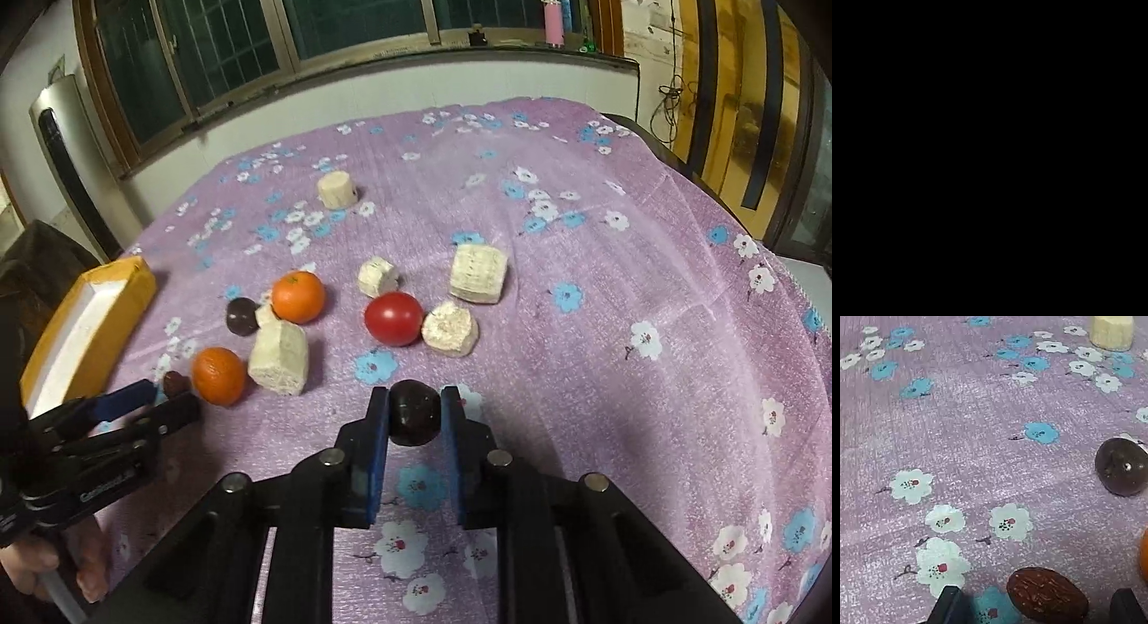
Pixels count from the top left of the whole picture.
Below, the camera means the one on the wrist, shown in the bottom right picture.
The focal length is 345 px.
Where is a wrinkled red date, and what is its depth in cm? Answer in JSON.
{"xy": [1048, 596], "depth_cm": 11.3}
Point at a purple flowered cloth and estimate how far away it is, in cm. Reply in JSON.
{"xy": [987, 408], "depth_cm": 19.4}
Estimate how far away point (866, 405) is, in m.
0.197
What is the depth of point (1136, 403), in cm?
20.4
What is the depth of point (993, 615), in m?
0.119
